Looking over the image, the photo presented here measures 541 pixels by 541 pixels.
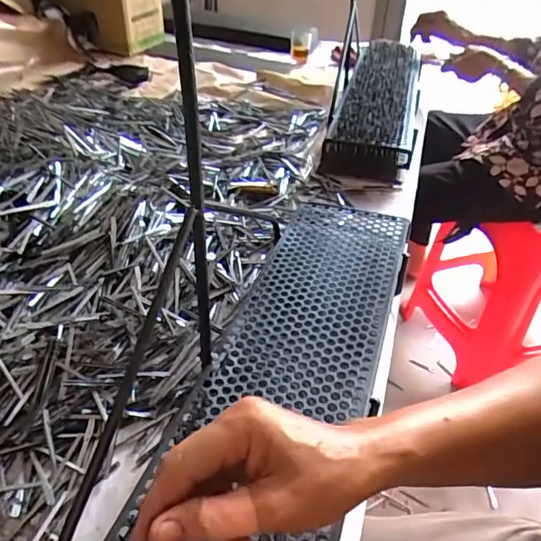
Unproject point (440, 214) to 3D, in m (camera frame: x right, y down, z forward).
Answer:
(0.390, -0.129, 1.157)

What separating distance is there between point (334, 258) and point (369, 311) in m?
0.097

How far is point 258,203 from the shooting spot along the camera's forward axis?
780mm

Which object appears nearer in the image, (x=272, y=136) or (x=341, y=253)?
(x=341, y=253)

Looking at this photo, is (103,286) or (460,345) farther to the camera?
(460,345)

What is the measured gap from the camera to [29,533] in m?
0.383

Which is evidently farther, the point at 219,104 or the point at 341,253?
the point at 219,104

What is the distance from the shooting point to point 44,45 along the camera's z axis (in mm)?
1276

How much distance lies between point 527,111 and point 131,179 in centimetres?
75.8

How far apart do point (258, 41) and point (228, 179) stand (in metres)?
0.905

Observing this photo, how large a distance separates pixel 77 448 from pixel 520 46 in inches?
53.93

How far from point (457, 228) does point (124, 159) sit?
81.0 cm

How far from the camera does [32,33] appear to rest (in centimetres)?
124.0

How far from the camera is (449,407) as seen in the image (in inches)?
12.69

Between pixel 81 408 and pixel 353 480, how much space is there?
11.50 inches

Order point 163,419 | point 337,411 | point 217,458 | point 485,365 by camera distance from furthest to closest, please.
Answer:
point 485,365 > point 163,419 > point 337,411 > point 217,458

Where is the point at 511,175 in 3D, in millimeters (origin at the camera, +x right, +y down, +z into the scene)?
(496, -196, 1038)

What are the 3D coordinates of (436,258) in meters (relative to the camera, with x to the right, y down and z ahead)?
(0.456, -0.034, 1.392)

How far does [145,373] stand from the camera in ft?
1.601

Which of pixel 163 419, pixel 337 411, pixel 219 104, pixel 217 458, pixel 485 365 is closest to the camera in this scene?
pixel 217 458

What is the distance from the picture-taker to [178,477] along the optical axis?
250mm

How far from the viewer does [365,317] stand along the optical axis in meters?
0.498

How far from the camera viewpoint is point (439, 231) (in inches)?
50.24
